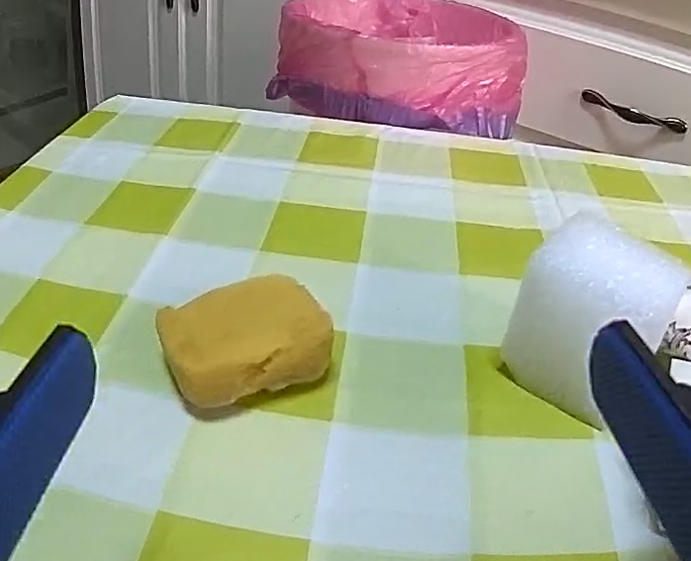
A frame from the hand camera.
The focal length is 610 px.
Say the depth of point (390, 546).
approximately 20.6cm
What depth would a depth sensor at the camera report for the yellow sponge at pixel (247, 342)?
approximately 24.0cm
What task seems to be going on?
Possibly picking up an object from the table
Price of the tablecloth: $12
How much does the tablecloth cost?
The tablecloth costs $12.
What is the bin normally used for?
It is normally used for holding rubbish.
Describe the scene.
Two blue gripper fingers reach over a table covered with a green and white checked cloth. A yellowish-tan block sits on the left and a white foam-like block is on the right, partly hidden by a finger. Behind the table are a bin with a pink liner and pale cabinets with dark handles.
